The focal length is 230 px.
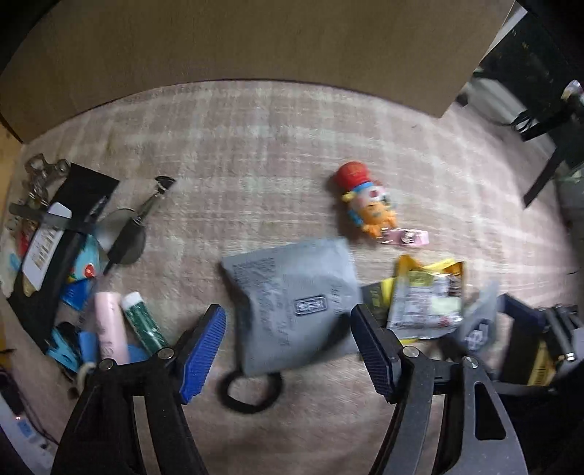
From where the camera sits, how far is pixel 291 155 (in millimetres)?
118

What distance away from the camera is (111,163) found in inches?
4.23

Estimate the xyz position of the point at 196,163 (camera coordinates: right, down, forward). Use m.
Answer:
(-0.052, -0.047, 0.113)

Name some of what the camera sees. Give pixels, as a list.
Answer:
- green tube (144, 325)
- wooden panel (256, 40)
- pink clip (405, 238)
- black case (62, 234)
- red hat (353, 175)
- grey pouch (292, 300)

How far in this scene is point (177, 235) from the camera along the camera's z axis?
10.7 cm

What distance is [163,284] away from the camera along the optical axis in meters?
0.103

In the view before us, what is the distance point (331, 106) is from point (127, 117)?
0.487 ft

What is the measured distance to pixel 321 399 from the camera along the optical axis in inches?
3.95

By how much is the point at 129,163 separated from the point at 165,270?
76mm

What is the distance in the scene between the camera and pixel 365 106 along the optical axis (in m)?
0.129

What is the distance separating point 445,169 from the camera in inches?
5.10

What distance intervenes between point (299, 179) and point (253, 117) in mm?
51

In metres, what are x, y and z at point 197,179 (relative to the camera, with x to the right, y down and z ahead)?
(-0.050, -0.037, 0.112)

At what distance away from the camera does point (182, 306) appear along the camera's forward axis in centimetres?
10.2

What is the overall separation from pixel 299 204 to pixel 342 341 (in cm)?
7.2
